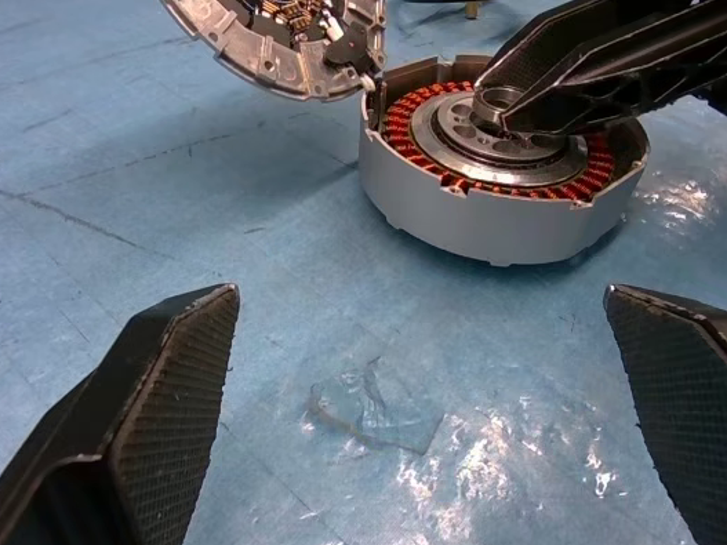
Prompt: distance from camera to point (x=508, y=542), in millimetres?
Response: 116 mm

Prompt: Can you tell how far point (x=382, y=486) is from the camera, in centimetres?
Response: 12.2 cm

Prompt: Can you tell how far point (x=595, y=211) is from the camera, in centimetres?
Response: 15.4 cm

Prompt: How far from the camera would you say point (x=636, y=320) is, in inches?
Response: 3.6 in

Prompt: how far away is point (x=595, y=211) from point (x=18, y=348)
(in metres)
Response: 0.160 m

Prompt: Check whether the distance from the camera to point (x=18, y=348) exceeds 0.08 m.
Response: Yes

